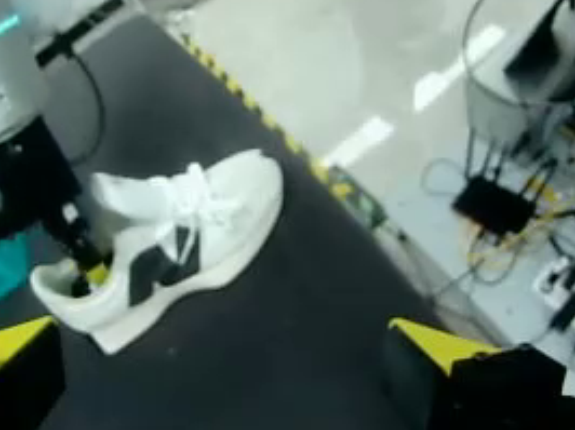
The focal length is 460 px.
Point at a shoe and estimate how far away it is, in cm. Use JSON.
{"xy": [197, 225], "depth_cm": 44.5}
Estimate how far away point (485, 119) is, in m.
1.030
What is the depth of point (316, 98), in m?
1.737
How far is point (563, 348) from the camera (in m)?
0.711
